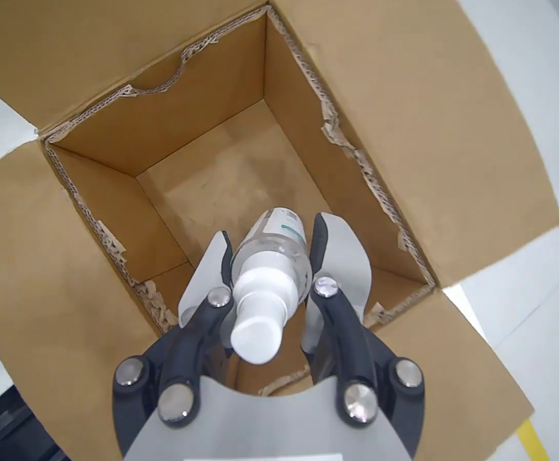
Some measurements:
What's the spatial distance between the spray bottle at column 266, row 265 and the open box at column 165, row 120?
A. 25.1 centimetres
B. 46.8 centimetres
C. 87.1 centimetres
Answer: A.
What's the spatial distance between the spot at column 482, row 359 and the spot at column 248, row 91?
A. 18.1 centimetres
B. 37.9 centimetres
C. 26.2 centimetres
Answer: B.
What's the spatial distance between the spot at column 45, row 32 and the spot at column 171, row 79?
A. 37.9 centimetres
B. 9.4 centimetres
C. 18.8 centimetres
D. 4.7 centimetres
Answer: B.
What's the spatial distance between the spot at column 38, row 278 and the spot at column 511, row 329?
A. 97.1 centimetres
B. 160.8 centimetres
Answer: B.
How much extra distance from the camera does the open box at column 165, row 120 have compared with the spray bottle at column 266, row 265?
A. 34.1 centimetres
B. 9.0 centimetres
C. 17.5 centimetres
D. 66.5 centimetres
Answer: C.
